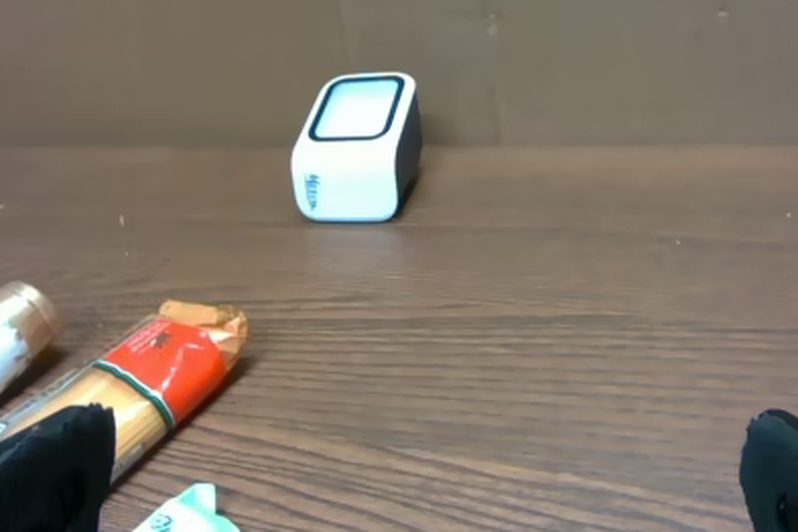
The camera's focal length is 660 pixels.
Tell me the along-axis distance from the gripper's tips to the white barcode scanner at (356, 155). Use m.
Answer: About 0.416 m
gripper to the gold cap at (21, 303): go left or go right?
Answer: Left
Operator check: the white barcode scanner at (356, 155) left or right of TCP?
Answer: Left
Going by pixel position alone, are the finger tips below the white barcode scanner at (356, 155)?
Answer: Yes
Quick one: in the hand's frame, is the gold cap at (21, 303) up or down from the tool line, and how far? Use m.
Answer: Down: 0.154 m
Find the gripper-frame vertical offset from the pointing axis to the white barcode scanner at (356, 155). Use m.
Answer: Down: 0.111 m
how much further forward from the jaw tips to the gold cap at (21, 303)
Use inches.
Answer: About 10.6 in
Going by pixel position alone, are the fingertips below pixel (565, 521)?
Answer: No
